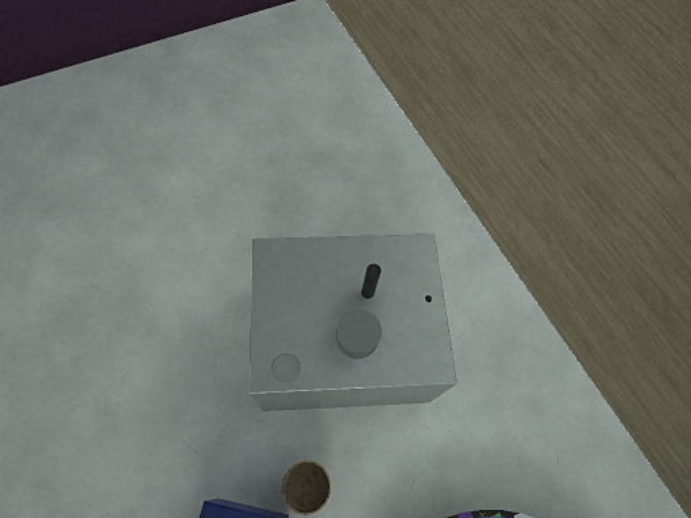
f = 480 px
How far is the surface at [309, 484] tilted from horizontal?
0 degrees.
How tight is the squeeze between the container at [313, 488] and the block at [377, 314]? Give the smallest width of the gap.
35 millimetres.
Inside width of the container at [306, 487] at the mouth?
29 millimetres.
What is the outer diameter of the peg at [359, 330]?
26 millimetres.
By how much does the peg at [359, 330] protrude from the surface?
14 millimetres.
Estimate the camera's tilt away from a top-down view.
25 degrees.
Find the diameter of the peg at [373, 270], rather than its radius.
8 millimetres.
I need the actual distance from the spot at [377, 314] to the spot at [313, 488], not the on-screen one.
126 millimetres.
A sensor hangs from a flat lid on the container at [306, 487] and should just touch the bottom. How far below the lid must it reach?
17 millimetres.
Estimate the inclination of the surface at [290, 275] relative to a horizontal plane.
0 degrees.
